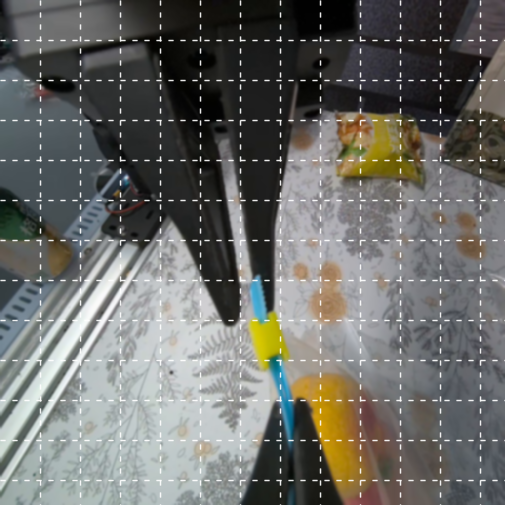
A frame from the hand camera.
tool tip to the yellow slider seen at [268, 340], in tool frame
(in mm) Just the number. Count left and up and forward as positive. [+6, +25, +6]
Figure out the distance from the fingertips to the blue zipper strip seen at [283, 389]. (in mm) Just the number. 15
